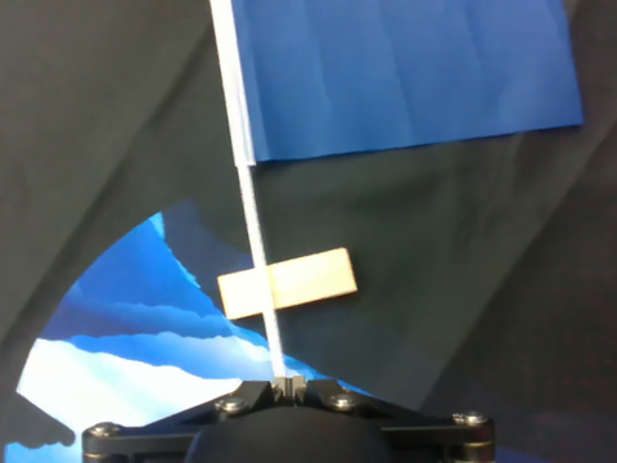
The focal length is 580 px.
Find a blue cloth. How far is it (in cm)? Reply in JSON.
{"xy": [379, 75], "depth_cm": 34.4}
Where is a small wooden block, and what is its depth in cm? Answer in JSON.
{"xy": [311, 278], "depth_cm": 32.8}
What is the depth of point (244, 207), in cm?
34.1
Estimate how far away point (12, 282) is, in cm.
34.0
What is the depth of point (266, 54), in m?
0.344
